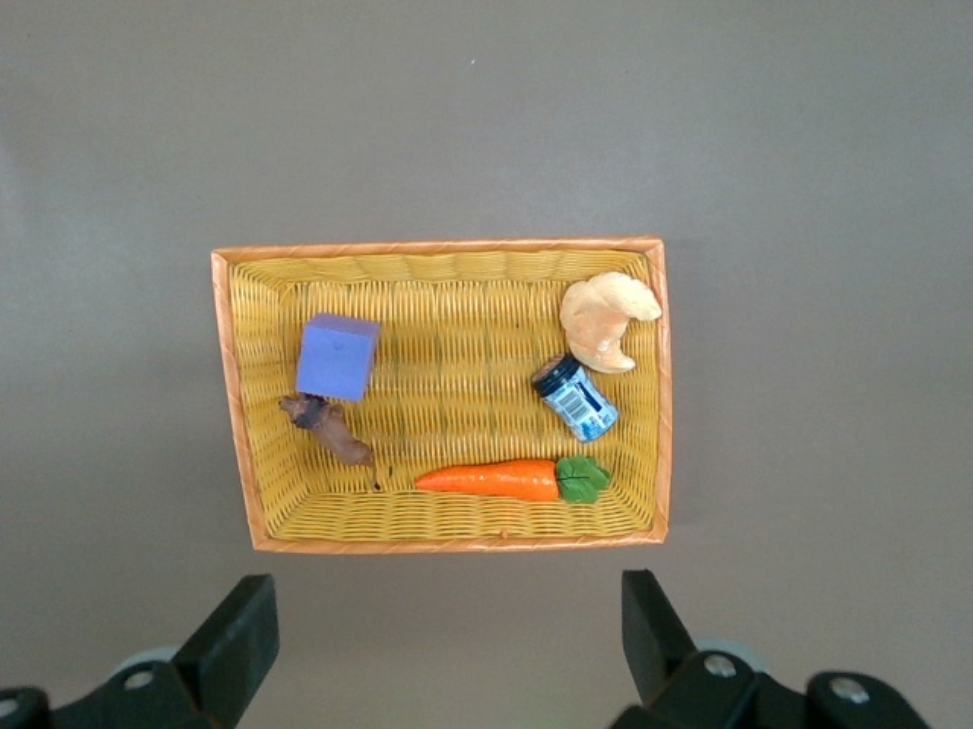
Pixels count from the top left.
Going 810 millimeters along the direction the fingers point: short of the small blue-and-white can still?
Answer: nope
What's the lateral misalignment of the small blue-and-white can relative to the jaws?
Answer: To be in line with the small blue-and-white can, the fingertips should slide 96 millimeters right.
